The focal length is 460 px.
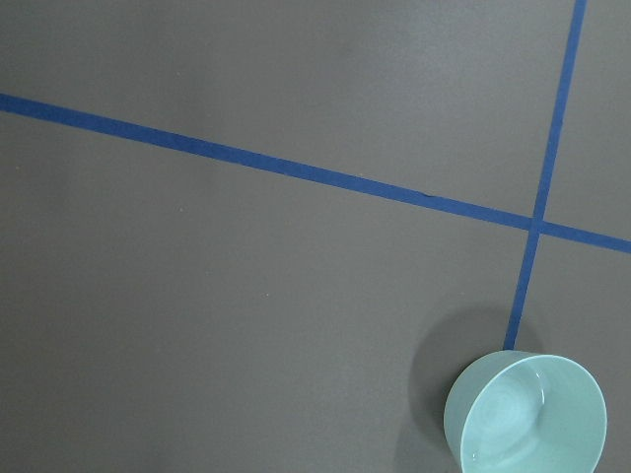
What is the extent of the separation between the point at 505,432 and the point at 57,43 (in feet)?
1.38

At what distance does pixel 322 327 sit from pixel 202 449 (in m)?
0.12

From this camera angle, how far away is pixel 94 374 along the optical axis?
0.30 meters

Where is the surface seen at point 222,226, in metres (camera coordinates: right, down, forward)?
(-0.062, -0.008, 0.307)

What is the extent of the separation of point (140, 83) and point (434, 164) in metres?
0.21

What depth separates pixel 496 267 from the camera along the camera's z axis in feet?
1.16

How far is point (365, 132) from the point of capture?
1.058 ft

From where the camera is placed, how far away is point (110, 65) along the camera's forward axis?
0.930 ft

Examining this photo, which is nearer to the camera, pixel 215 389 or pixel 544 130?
pixel 215 389

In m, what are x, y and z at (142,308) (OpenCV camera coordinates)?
(-0.114, 0.046, 0.300)

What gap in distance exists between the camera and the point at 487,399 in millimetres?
358

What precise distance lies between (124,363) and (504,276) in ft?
0.93

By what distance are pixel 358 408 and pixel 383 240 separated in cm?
12.6

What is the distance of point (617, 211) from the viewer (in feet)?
1.23

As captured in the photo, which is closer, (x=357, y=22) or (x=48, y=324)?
(x=48, y=324)

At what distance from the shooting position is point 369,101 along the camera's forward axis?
32.1 cm

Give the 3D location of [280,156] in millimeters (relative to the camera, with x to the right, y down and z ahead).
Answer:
(-24, -56, 311)

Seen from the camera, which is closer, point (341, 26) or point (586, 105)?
point (341, 26)

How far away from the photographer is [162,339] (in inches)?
12.01

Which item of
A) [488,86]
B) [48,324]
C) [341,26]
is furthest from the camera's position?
[488,86]

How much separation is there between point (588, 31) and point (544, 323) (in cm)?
23.2

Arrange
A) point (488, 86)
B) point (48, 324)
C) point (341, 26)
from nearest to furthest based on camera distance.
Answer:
point (48, 324)
point (341, 26)
point (488, 86)

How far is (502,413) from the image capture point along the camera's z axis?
36.3cm
